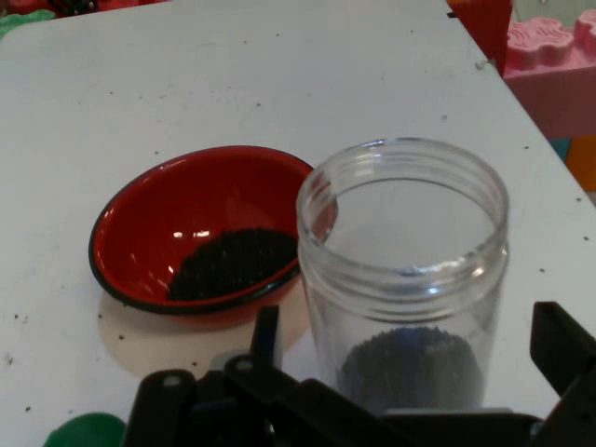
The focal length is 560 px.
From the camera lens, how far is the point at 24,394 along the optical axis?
1.144 ft

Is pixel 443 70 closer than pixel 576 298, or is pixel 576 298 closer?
pixel 576 298

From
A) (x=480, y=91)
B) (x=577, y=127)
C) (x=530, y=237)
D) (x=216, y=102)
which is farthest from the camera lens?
(x=577, y=127)

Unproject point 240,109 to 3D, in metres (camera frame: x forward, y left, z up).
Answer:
(0.566, 0.057, 0.115)

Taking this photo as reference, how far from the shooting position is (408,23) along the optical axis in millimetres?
659

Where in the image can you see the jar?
(405, 280)

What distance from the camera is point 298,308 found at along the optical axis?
0.369 m

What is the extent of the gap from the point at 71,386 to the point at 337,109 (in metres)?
0.337

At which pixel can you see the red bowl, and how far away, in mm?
(200, 232), 420 mm

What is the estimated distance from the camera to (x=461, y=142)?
18.81 inches

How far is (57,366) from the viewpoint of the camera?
1.184ft

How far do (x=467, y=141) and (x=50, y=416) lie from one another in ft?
1.218

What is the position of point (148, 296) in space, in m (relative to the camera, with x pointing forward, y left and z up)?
(0.367, 0.097, -0.047)

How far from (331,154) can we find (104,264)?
0.226 m

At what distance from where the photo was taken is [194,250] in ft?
1.353

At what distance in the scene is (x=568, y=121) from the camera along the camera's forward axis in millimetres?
1057

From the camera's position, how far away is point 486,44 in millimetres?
950

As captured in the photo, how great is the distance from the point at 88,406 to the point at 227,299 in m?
0.115

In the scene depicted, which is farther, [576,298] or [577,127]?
[577,127]
